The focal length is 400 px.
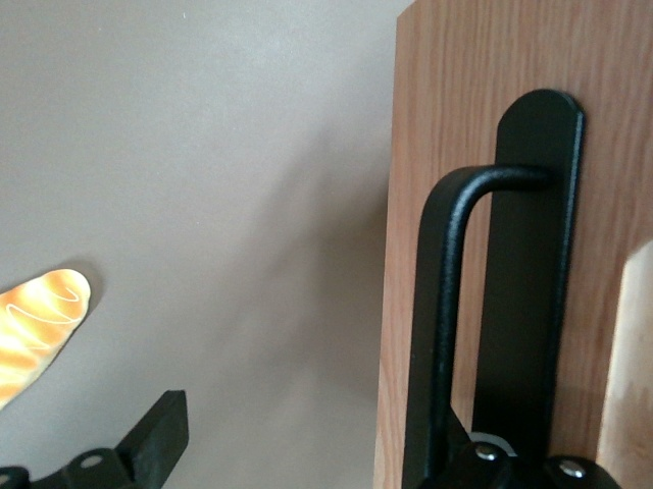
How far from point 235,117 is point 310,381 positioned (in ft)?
0.827

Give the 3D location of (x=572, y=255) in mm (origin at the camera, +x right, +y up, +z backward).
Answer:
(63, -1, -101)

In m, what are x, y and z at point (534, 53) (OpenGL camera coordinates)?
(0.058, 0.056, -0.111)

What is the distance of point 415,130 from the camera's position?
0.560ft

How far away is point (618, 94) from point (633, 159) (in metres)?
0.016

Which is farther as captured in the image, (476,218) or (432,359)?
(476,218)

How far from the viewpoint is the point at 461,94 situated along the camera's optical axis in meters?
0.141

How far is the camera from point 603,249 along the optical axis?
94 mm

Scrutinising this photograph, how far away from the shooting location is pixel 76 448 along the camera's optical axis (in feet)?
1.088

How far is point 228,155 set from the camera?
329 millimetres

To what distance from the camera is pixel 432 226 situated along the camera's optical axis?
0.332 ft

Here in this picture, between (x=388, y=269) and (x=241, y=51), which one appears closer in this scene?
(x=388, y=269)

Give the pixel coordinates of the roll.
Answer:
[36,332]

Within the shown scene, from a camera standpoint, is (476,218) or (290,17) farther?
(290,17)

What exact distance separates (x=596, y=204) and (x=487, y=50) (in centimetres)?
6.5

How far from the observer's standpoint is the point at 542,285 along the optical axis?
0.107 m

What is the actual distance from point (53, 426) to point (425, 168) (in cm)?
35.9

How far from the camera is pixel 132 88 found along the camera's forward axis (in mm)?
300

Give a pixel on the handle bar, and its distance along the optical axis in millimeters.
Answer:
(441, 306), 98 millimeters
